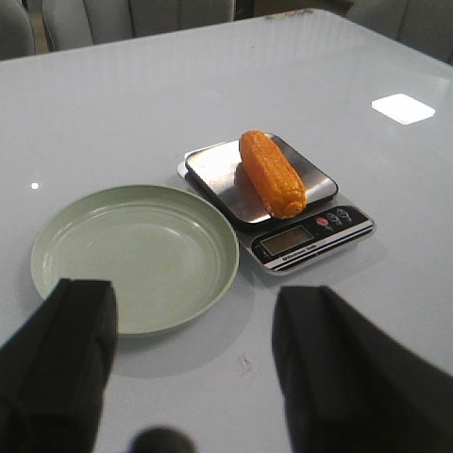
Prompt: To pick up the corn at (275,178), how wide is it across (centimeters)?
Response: About 4.3 centimeters.

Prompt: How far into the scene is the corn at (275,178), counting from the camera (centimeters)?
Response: About 46.0 centimeters.

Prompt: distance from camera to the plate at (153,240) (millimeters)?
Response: About 486 millimeters.

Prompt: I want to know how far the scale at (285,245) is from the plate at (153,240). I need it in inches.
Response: About 5.4 inches.

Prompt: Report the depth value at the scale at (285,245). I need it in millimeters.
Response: It's about 462 millimeters away.

